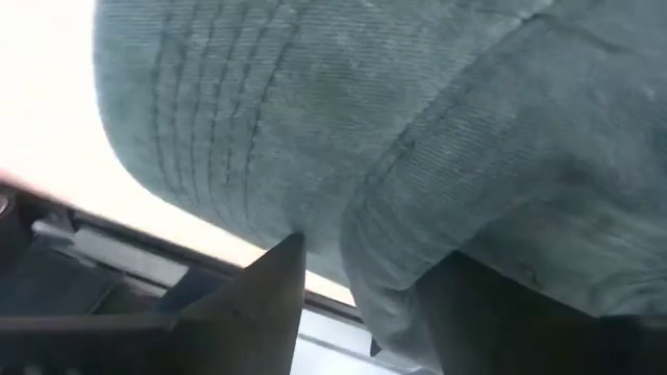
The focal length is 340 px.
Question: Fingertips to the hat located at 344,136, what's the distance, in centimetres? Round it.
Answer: 4 cm.

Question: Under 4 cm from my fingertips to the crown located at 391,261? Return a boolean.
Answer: True

